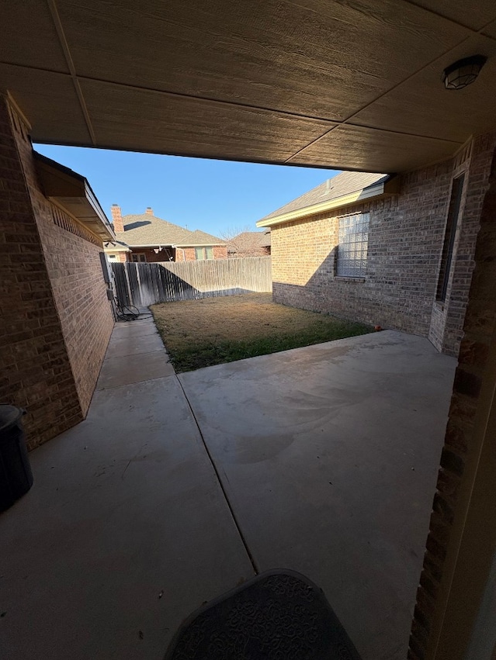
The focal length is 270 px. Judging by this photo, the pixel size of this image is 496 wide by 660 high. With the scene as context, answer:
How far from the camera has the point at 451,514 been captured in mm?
923

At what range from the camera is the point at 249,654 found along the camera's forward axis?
1221 millimetres

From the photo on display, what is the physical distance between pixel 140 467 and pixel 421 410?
306 cm

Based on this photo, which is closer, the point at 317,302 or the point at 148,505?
the point at 148,505

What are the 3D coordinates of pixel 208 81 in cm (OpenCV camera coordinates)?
(-36, -229, 249)

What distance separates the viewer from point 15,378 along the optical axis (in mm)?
2555

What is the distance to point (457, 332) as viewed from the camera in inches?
179

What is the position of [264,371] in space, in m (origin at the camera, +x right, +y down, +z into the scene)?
(0.27, 0.68, 4.41)

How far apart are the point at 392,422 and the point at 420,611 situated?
205cm

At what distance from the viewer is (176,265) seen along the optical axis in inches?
544

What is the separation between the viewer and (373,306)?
6946mm

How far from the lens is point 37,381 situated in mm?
2726

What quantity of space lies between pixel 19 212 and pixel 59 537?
269 cm

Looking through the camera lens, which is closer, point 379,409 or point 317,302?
point 379,409

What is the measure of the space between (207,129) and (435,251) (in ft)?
15.5

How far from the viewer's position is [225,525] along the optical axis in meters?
1.85

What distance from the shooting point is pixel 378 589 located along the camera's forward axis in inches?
57.2

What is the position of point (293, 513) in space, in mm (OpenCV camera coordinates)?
(323, 1297, 1911)

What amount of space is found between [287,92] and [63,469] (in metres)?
4.20

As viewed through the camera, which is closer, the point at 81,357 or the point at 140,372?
the point at 81,357

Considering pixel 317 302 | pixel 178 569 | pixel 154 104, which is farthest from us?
pixel 317 302

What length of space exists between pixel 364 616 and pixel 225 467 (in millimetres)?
1311

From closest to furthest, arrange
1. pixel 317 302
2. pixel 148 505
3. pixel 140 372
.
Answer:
1. pixel 148 505
2. pixel 140 372
3. pixel 317 302
